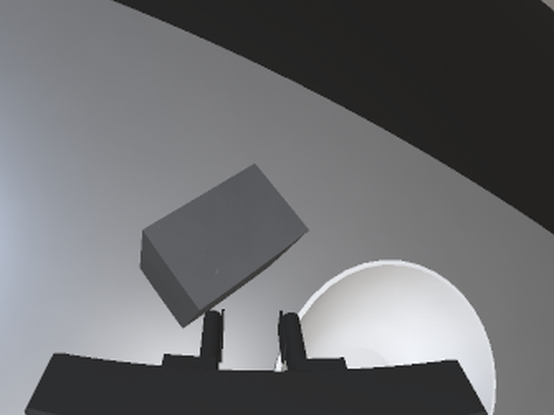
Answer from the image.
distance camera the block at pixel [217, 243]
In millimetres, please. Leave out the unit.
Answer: 205
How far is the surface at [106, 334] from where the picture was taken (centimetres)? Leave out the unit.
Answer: 23.2
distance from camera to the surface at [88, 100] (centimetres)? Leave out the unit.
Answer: 29.4
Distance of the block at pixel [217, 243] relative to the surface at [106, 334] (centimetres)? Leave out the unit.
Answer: 10.1
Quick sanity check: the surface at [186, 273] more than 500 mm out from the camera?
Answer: no
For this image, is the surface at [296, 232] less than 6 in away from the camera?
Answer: no
